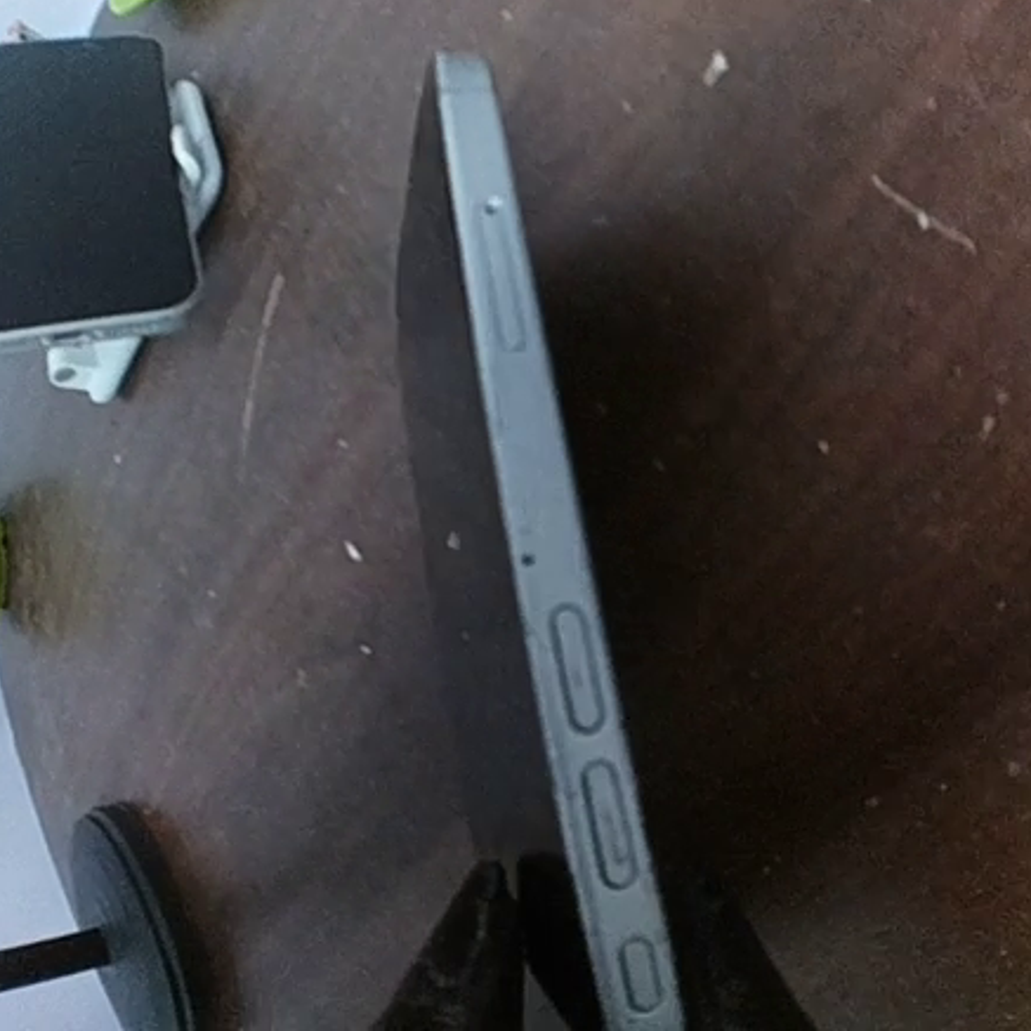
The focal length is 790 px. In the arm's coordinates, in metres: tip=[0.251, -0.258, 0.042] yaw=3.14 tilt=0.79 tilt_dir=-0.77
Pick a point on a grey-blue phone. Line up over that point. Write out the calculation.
Grey-blue phone: pixel (517, 536)
Where the gripper would land: (703, 837)
Gap right in the picture ~ 0.012 m, after correcting for the viewing angle (in raw pixels, the point is left of the landing spot)
Gap up in the picture ~ 0.046 m
Picture right, in the arm's axes = (cos(yaw), sin(yaw)) = (cos(3.14), sin(3.14)) = (-1.000, 0.002)
Picture up, in the arm's axes = (-sin(yaw), cos(yaw)) = (-0.002, -1.000)
Move = gap right * picture right + gap up * picture up = 0.012 * (-1.000, 0.002) + 0.046 * (-0.002, -1.000) = (-0.012, -0.046) m
Target = tip + move = (0.251, -0.258) + (-0.012, -0.046) = (0.239, -0.304) m
Length of the move = sqrt((-0.012)**2 + (-0.046)**2) = 0.048 m
Already lined up (within 0.02 m)? 0.048 >= 0.02, so no
